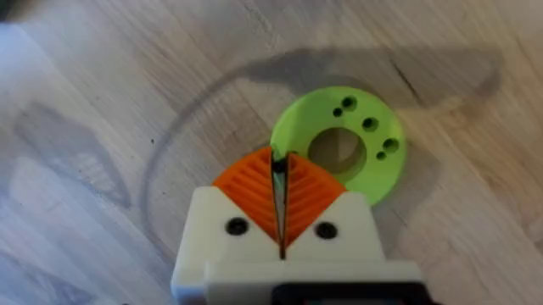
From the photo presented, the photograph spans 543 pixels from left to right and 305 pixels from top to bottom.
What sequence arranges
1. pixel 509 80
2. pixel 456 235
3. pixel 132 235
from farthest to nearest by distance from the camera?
1. pixel 132 235
2. pixel 456 235
3. pixel 509 80

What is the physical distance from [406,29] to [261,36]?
3.68 inches

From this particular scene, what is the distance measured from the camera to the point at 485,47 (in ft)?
0.643

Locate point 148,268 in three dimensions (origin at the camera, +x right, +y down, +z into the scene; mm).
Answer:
(-104, 100, 256)

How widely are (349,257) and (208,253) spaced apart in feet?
0.202

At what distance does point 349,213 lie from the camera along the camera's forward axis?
0.525 feet

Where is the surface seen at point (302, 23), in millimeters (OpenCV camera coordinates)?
(18, -82, 203)

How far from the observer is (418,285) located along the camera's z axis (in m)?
0.111

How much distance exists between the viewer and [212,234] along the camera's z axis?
5.71 inches

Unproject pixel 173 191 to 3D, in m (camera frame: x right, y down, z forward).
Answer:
(-0.078, 0.033, 0.238)

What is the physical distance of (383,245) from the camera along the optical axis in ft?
0.765

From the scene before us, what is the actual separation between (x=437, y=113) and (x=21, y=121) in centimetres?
30.4

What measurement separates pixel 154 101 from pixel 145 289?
160mm

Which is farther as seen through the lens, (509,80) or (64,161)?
(64,161)

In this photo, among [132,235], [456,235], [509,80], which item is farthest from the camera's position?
[132,235]

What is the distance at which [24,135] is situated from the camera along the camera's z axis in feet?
0.786

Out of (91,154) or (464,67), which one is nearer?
(464,67)

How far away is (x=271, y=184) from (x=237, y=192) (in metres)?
0.020

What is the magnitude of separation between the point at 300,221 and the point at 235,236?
0.110 feet

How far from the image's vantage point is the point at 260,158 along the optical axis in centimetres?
18.9

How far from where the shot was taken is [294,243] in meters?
0.140

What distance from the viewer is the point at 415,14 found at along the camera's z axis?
0.642ft

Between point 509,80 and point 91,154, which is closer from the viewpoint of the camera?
point 509,80
